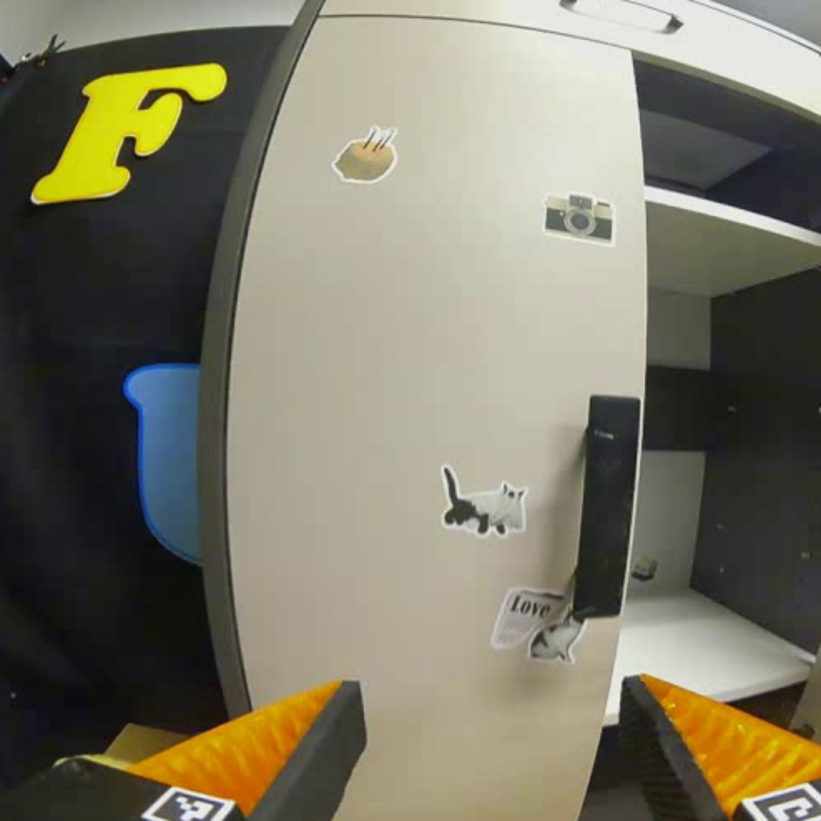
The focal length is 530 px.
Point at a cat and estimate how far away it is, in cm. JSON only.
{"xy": [484, 502], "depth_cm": 30.9}
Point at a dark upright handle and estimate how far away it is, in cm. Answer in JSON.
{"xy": [607, 507], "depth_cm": 28.7}
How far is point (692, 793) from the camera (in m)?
0.077
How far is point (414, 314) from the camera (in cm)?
29.4
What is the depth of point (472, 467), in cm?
30.6
